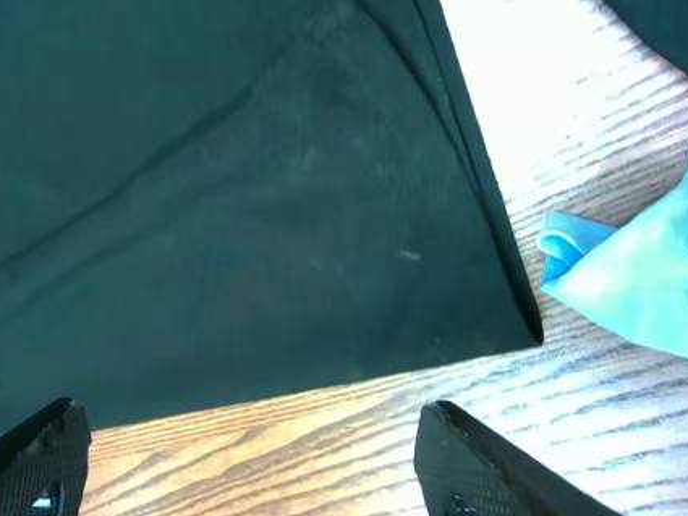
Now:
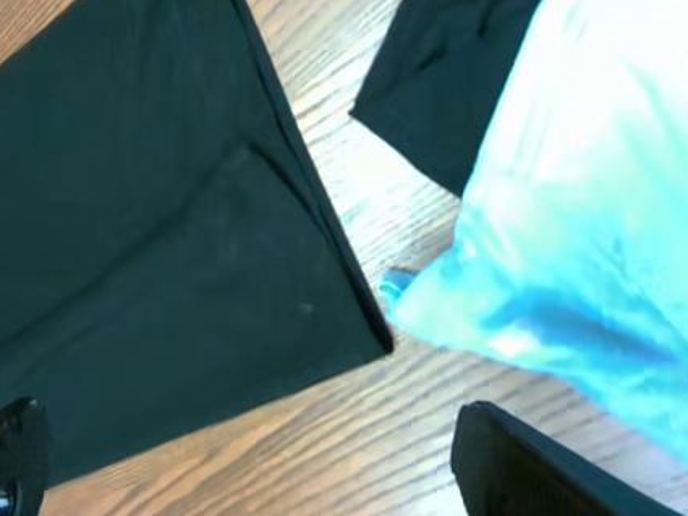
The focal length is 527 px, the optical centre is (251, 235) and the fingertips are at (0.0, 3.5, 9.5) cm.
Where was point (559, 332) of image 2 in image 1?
out of view
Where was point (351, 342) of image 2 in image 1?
[475, 317]
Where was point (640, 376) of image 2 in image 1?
out of view
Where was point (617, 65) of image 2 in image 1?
out of view
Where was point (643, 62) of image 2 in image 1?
out of view
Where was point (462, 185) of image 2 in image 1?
out of view
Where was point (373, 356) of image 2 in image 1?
[509, 344]
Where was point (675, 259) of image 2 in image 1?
out of view
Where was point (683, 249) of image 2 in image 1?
out of view
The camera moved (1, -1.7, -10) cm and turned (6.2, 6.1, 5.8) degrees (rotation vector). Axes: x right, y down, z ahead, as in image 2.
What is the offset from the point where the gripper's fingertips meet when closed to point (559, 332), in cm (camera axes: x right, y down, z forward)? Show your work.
Match in image 1: out of view, so can't triangulate
Estimated depth ≈ 24.4 cm
Right of the camera = (x - centre x) * depth / focal length = (559 - 251) * 24.4 / 527 = 14.3 cm
Down from the camera = (y - centre y) * depth / focal length = (332 - 235) * 24.4 / 527 = 4.5 cm
From the fingertips = (right, down, depth) - fingertips = (14.3, 4.5, 24.4) - (0.0, 3.5, 9.5) = (14.3, 1.0, 14.9) cm
If I closed now, would that point be between the fingertips? no
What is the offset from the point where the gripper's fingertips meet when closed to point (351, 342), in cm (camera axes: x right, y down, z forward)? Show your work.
Match in image 1: (475, 317)
Lens distortion: small
Without the rotation = (475, 317) rotated by (-6.2, -6.1, -5.8) degrees = (425, 352)
Disparity in x = 425 - 351 = 74 px
Pixels from centre = 425 - 251 = 174 px
Depth = (focal length * move right - pixels from centre * move ahead) / disparity = (527 * 1 - 174 * (-10)) / 74 = (527 - (-1740)) / 74 = 2267 / 74 = 30.6 cm
Right of the camera = (x - centre x) * depth / focal length = (351 - 251) * 30.6 / 527 = 5.8 cm
Down from the camera = (y - centre y) * depth / focal length = (342 - 235) * 30.6 / 527 = 6.2 cm
From the fingertips = (right, down, depth) - fingertips = (5.8, 6.2, 30.6) - (0.0, 3.5, 9.5) = (5.8, 2.7, 21.1) cm
If I closed now, would that point be between the fingertips? no
